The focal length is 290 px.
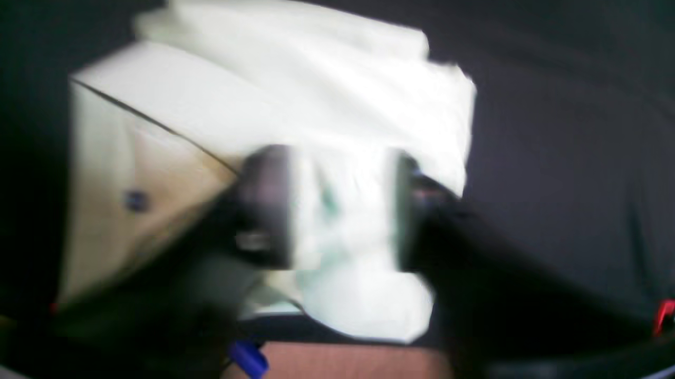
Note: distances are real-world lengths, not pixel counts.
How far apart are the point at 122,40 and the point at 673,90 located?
1.666 feet

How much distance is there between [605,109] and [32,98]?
465 mm

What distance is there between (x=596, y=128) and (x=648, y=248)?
6.18 inches

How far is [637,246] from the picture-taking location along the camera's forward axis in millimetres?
308

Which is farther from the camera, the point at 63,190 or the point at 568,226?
the point at 568,226

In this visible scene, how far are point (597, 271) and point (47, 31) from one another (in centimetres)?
50.2

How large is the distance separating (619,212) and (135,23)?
1.501 feet

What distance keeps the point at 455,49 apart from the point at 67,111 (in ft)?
0.915

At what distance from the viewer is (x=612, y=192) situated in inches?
11.46

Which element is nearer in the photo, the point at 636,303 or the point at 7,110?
the point at 7,110

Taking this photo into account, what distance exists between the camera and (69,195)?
0.165 m

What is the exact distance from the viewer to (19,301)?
0.608 feet

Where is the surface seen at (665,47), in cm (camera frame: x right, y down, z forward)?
(33.9, -14.8, 29.1)

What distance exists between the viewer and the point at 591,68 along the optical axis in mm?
271

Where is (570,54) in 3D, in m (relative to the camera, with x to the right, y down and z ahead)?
(0.215, -0.126, 0.265)

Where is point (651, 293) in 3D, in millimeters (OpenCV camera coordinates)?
(356, 118, 322)

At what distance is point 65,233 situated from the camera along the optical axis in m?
0.167

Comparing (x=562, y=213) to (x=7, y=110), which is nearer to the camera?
(x=7, y=110)

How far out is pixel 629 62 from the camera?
0.282 metres

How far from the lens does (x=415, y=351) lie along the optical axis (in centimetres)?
26.0

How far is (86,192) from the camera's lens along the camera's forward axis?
0.545ft
